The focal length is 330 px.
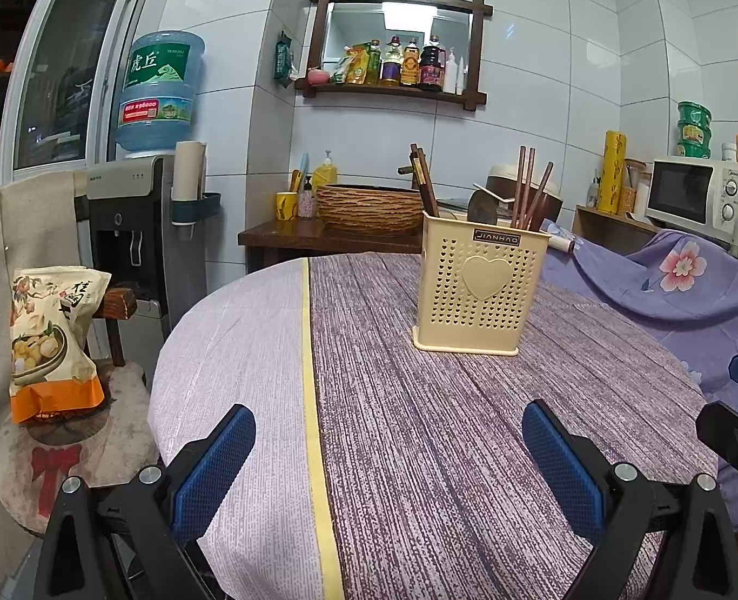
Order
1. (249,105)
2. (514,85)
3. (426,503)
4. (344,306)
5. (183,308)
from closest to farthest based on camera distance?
1. (426,503)
2. (344,306)
3. (249,105)
4. (183,308)
5. (514,85)

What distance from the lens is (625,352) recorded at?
15.51 inches

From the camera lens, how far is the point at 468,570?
5.44 inches

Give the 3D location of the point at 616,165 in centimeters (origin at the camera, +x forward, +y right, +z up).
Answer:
(99.3, 99.8, 56.3)

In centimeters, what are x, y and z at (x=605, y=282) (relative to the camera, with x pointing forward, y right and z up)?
(75.5, 65.6, 5.2)

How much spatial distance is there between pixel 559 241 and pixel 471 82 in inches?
30.93

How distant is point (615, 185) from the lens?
3.359 ft

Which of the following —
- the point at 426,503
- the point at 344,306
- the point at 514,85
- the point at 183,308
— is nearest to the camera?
the point at 426,503

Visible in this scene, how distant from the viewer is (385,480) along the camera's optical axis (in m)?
0.21

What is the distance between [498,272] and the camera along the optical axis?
13.46 inches

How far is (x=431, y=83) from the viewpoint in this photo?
1043 mm

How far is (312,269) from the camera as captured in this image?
0.60 metres

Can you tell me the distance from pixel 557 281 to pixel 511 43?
1.09m

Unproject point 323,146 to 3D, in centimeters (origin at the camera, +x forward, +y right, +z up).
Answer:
(128.2, -19.8, 64.5)

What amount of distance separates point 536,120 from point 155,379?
153.1cm

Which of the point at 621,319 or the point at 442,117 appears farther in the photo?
the point at 442,117

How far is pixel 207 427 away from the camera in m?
0.24

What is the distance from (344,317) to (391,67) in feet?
3.67

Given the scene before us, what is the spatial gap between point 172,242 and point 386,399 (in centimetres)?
85.1

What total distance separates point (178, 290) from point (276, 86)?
0.79m

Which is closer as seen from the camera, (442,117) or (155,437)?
(155,437)

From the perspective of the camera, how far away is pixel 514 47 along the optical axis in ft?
3.37

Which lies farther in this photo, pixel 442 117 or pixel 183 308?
pixel 442 117
